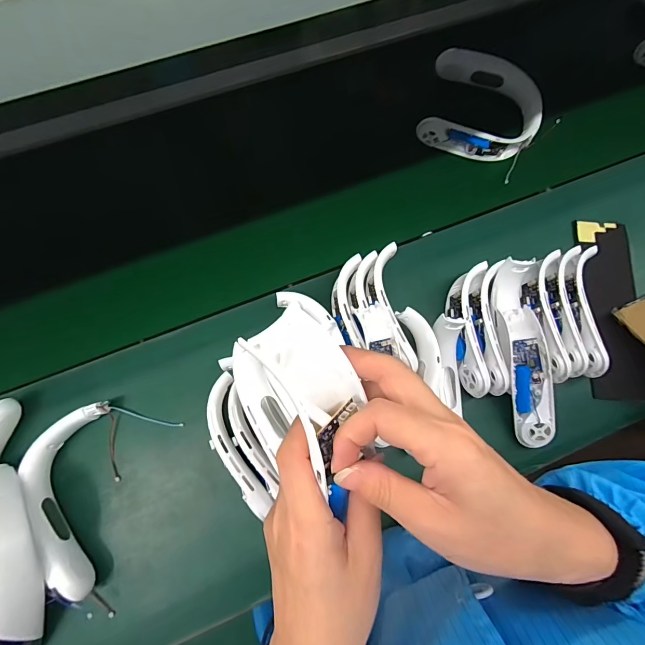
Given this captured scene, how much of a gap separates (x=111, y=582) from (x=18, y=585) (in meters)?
0.10

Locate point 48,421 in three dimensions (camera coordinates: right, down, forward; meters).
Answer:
(-0.385, 0.139, 0.510)

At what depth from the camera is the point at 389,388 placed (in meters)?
0.19

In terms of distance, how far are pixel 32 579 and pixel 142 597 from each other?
0.420 ft

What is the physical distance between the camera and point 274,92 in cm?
77.6

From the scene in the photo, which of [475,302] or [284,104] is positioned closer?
[475,302]

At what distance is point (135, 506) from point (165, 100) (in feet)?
2.48

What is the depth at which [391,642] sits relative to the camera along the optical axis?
0.24 meters

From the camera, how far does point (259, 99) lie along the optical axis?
77.4 centimetres

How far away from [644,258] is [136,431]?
3.035 feet

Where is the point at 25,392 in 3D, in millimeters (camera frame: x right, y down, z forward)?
(-414, 97, 505)

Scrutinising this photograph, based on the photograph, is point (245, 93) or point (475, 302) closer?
point (475, 302)

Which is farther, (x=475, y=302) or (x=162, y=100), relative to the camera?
(x=162, y=100)

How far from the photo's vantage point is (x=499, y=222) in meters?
0.65

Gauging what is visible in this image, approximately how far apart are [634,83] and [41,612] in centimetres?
134.8

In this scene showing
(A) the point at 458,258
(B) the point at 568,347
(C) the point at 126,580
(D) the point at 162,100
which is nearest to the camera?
(C) the point at 126,580

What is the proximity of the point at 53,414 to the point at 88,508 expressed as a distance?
0.454 feet

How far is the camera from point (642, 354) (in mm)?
536

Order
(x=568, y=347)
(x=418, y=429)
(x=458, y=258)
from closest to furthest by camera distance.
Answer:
(x=418, y=429), (x=568, y=347), (x=458, y=258)

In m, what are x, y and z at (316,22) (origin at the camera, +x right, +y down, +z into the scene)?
(-0.020, -0.908, 1.097)

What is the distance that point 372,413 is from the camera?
17.7cm

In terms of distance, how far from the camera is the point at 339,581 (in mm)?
184

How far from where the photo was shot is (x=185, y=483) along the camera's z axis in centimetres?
49.9
